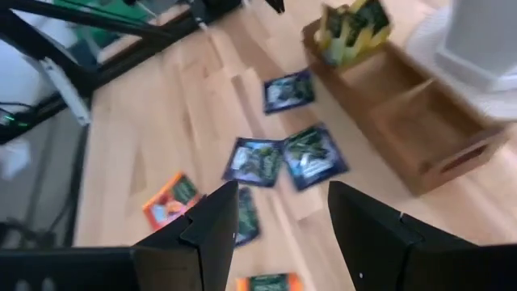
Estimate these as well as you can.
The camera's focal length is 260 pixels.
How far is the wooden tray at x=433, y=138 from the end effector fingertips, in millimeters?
231

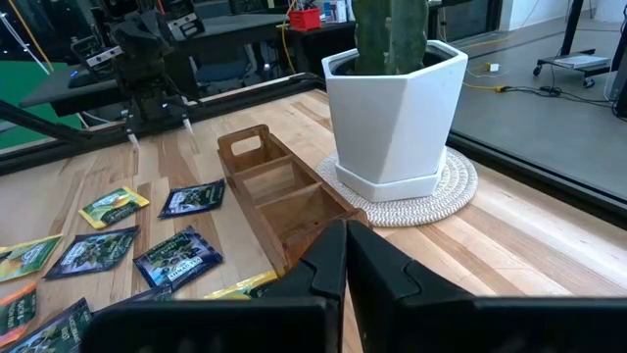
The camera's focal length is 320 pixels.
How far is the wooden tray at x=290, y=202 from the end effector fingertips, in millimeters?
200

